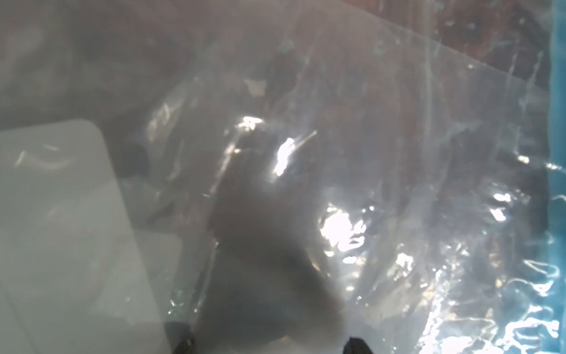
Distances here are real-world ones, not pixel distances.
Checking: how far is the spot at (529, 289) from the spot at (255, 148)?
12.2 centimetres
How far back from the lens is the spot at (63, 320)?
8.4 centimetres
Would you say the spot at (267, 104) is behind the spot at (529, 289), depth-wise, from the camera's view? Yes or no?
no
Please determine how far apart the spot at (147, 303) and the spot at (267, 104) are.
6.3 centimetres
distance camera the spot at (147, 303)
8.9 centimetres
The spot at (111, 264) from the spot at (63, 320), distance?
2.0 centimetres
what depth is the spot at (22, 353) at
8.2 centimetres
